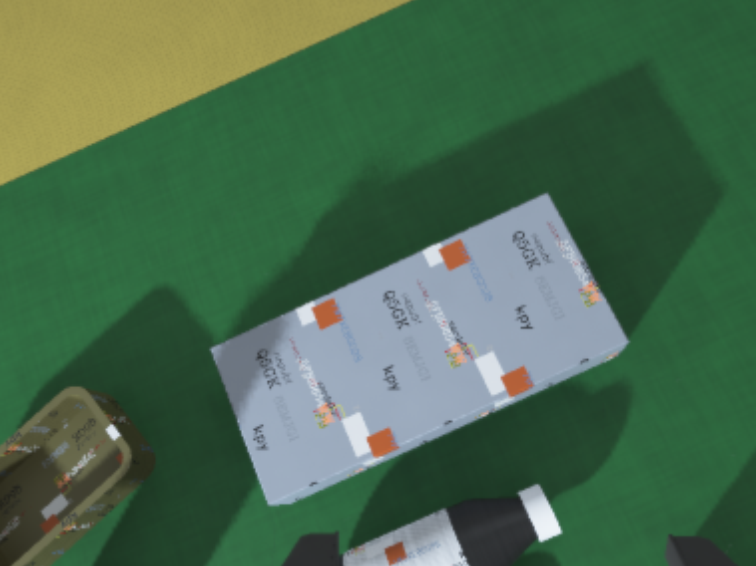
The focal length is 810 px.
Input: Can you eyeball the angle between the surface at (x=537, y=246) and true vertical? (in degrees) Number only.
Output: 90
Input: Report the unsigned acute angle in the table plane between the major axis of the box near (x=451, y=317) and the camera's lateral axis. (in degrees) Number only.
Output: 24
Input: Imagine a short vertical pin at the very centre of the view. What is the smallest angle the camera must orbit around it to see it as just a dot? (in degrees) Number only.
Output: 17
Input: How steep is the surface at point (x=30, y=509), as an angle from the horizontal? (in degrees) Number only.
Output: 0
